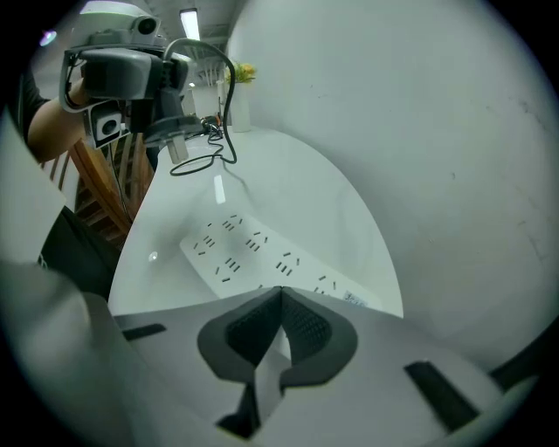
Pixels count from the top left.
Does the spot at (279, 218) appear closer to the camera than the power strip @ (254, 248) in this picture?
Nope.

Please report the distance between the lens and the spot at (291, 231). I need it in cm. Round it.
Relative to the camera, the spot at (291, 231) sits at a depth of 19 centimetres.

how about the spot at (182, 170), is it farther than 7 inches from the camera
Yep.

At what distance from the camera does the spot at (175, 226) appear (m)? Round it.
From the lens, the spot at (175, 226) is about 0.18 metres away.

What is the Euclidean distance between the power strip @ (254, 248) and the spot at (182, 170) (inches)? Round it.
The segment joining the power strip @ (254, 248) and the spot at (182, 170) has a length of 14 inches.

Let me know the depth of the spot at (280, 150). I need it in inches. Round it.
The distance from the camera to the spot at (280, 150) is 16 inches.

